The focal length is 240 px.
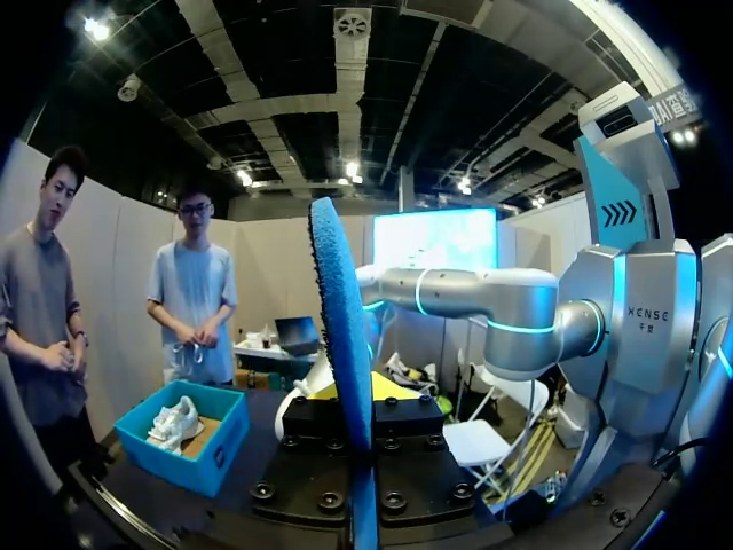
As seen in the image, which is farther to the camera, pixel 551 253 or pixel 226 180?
pixel 226 180

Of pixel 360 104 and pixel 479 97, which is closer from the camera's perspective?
pixel 479 97

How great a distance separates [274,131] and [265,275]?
11.376 ft

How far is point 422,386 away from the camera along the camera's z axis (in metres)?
1.626

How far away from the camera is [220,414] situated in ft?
2.131

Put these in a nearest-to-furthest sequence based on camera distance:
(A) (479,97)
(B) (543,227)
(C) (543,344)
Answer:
(C) (543,344) → (B) (543,227) → (A) (479,97)

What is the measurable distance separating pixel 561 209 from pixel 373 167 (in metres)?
4.555

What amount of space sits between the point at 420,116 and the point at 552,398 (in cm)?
477.4

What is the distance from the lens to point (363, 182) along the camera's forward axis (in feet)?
20.360

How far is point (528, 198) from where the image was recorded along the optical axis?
5.529 m

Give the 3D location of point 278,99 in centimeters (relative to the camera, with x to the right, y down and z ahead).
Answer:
(-148.0, -313.4, 312.4)

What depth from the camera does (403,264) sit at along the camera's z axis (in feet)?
6.529

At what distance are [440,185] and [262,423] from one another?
6.481 meters

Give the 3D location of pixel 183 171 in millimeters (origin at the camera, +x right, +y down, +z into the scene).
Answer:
(-4494, -2718, 4317)

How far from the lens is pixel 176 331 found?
82.0 centimetres

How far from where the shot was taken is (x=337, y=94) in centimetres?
312.5

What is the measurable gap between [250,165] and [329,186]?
89.18 inches

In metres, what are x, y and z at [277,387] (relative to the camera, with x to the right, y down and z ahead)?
(-0.692, 0.854, 1.710)

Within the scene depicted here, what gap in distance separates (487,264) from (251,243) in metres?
2.367

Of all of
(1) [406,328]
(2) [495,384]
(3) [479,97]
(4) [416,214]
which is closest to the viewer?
(2) [495,384]

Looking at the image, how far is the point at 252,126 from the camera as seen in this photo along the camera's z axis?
3.817 meters

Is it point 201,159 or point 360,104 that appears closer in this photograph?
point 360,104

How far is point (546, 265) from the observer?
7.669 ft
